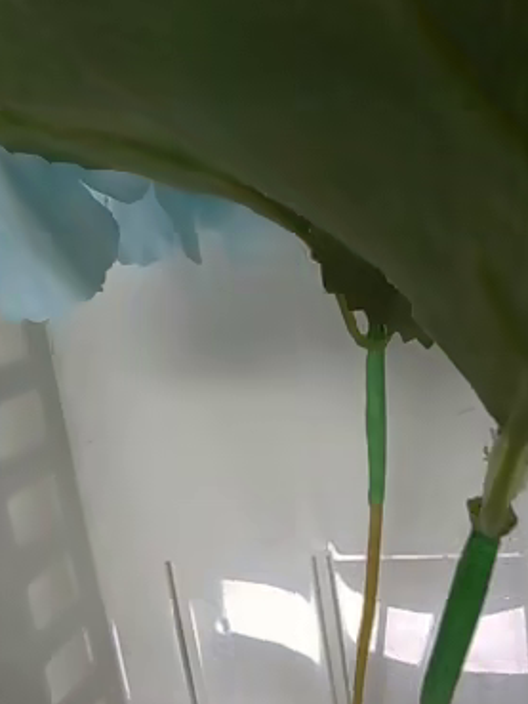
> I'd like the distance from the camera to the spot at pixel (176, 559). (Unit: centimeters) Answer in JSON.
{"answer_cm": 22.8}
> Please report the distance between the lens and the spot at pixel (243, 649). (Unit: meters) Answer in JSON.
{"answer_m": 0.228}
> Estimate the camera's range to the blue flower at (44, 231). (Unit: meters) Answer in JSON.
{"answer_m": 0.148}
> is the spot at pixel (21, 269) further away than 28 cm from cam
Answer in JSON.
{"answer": false}
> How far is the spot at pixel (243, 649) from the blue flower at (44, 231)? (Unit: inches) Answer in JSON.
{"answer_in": 5.7}
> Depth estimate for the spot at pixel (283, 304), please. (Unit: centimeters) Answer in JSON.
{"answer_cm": 20.3}
